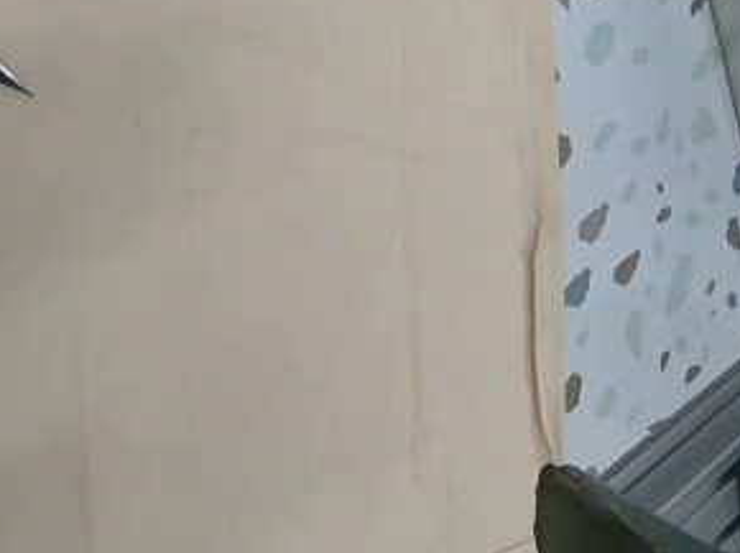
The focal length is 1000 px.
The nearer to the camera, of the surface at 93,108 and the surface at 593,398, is the surface at 93,108.
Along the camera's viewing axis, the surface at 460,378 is 14 inches out.
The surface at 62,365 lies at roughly 10 inches from the camera.
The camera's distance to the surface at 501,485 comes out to 15 inches.
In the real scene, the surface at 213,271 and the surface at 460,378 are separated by 4 inches, point to point.
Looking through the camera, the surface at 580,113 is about 15 inches away.
